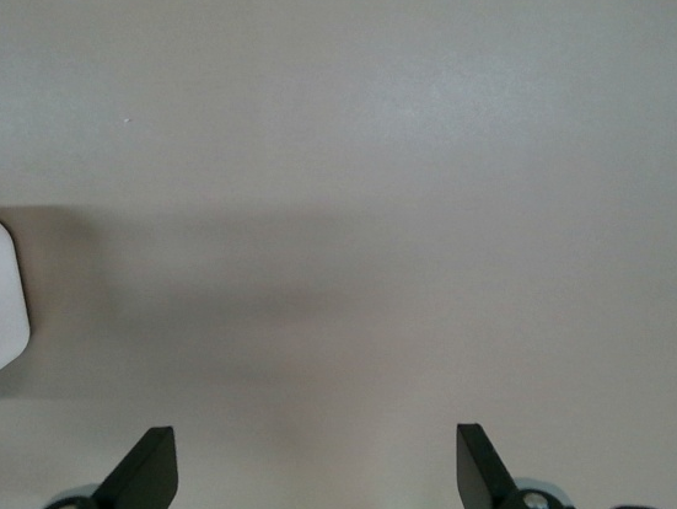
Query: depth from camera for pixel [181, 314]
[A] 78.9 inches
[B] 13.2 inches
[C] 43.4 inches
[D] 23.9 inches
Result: D
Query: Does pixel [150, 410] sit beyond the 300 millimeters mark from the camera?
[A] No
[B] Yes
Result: B
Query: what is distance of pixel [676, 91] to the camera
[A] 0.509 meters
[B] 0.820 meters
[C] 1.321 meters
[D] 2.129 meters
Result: A
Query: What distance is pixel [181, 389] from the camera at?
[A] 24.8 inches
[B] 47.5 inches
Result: A
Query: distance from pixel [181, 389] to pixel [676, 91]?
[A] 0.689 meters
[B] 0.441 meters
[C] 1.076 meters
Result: A
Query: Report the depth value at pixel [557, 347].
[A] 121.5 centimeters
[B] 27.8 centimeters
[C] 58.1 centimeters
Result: C
